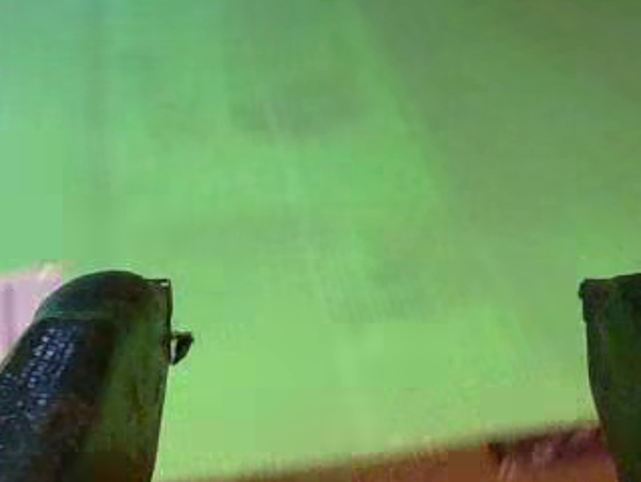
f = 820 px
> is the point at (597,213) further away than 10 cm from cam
yes
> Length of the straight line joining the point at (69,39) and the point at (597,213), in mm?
243 mm
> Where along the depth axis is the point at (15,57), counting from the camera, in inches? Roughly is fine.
14 in
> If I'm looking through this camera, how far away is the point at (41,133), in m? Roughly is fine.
0.32 m
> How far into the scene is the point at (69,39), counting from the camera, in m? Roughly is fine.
0.37 m
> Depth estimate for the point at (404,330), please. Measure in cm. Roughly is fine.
26 cm
